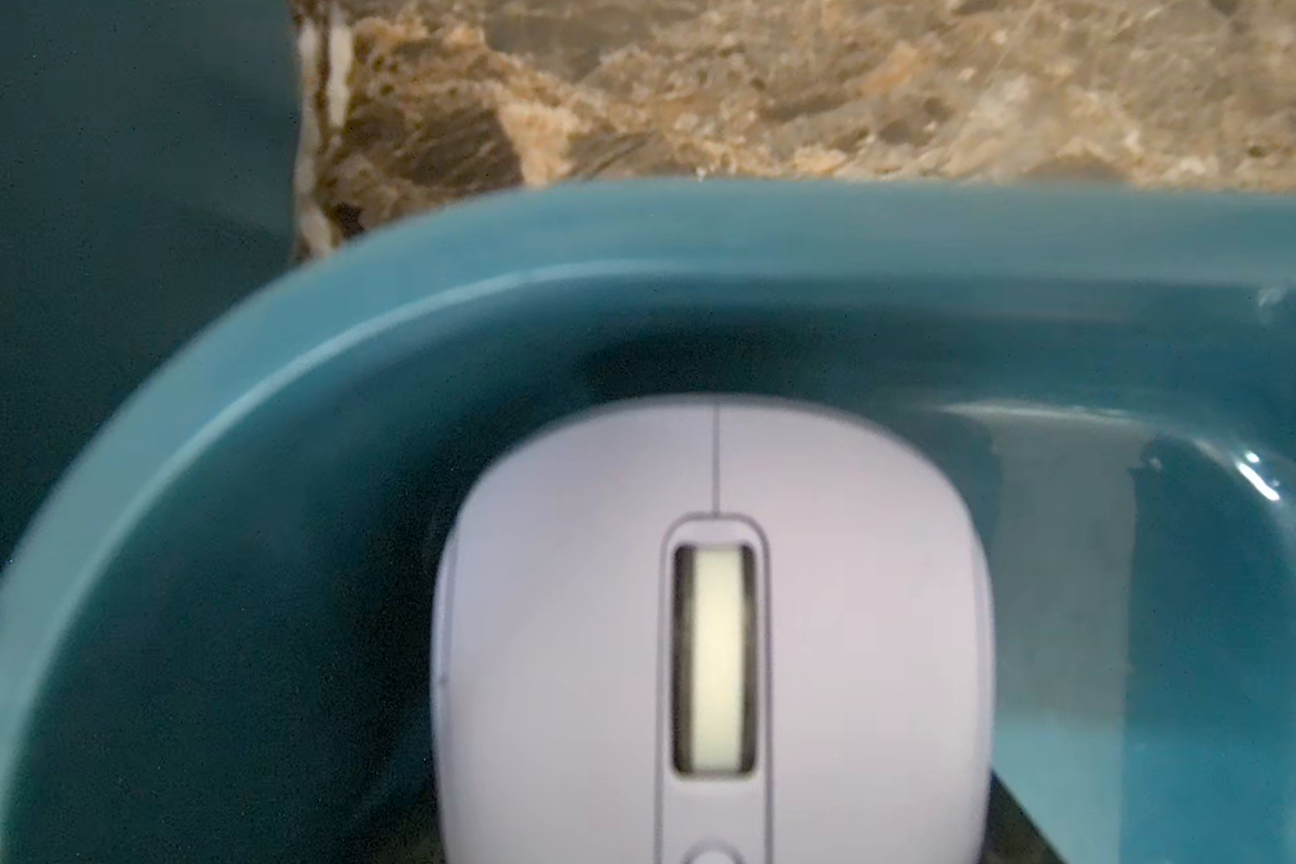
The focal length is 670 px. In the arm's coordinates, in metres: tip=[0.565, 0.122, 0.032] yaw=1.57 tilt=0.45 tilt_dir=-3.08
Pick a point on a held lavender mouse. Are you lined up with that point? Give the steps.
Held lavender mouse: at (712, 664)
Where the gripper would land: (716, 762)
Gap right in the image ≈ 0.001 m
Gap up in the image ≈ 0.027 m
Image right, in the arm's axes = (cos(yaw), sin(yaw)) = (cos(1.57), sin(1.57)) = (0.001, 1.000)
Image up, in the arm's axes = (-sin(yaw), cos(yaw)) = (-1.000, 0.001)
Move = gap right × image right + gap up × image up = 0.001 × (0.001, 1.000) + 0.027 × (-1.000, 0.001) = (-0.027, 0.001) m
Target = tip + move = (0.565, 0.122) + (-0.027, 0.001) = (0.538, 0.123) m
Length of the move = √((-0.027)² + 0.001²) = 0.027 m
Lined up (within 0.02 m)? 0.027 ≥ 0.02, so no
